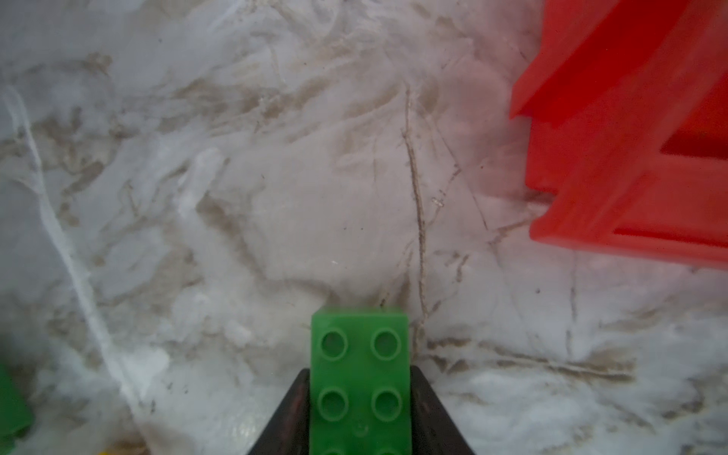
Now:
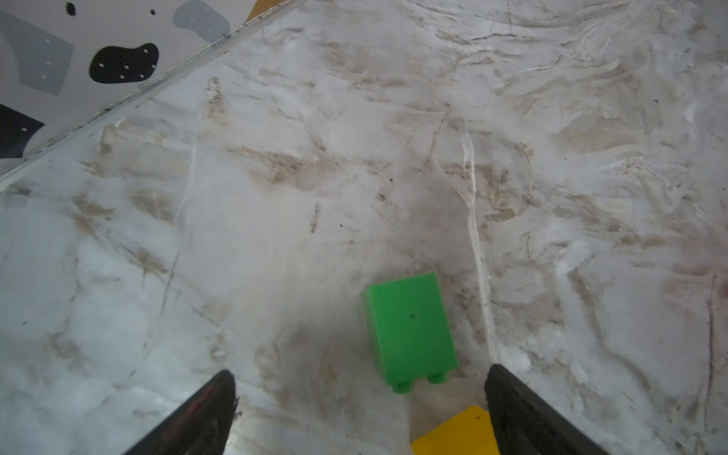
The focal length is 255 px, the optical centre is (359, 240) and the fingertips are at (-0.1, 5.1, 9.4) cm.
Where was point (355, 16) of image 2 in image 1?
out of view
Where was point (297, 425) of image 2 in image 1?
out of view
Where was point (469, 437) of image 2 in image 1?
out of view
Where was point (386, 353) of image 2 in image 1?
out of view
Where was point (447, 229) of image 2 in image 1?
[16, 239]
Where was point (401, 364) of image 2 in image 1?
out of view
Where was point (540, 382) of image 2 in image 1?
[188, 374]
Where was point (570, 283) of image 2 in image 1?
[202, 219]
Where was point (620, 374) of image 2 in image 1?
[295, 303]
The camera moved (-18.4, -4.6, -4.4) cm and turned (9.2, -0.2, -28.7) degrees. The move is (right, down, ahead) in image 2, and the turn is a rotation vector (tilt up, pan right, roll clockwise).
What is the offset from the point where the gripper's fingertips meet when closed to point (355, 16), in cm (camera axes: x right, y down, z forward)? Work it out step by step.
Match in image 1: out of view, so can't triangulate
Depth ≈ 19.1 cm
Right of the camera ≈ -0.3 cm
Down from the camera ≈ -15.7 cm
From the fingertips = (right, down, depth) - fingertips = (-0.3, -15.7, 19.1) - (-0.1, 5.1, 9.4) = (-0.2, -20.8, 9.7) cm
If I closed now, would that point be between the fingertips? no
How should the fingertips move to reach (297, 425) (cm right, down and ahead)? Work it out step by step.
Match in image 1: out of view, so can't triangulate
Depth ≈ 12.4 cm
Right of the camera ≈ -3.0 cm
Down from the camera ≈ 8.4 cm
From the fingertips = (right, down, depth) - fingertips = (-3.0, 8.4, 12.4) - (-0.1, 5.1, 9.4) = (-2.9, 3.3, 3.0) cm
If I closed now, would that point be between the fingertips? no
